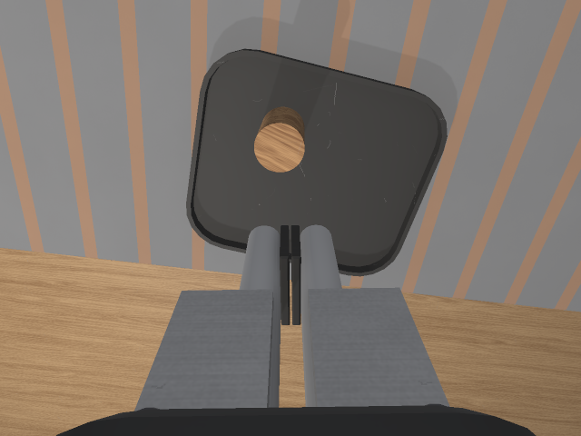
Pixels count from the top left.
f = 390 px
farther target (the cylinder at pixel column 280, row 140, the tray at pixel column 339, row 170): The tray
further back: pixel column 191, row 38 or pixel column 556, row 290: Pixel column 556, row 290
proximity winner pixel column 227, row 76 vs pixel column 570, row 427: Pixel column 227, row 76
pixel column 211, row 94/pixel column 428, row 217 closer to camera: Pixel column 211, row 94
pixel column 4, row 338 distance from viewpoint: 55 in
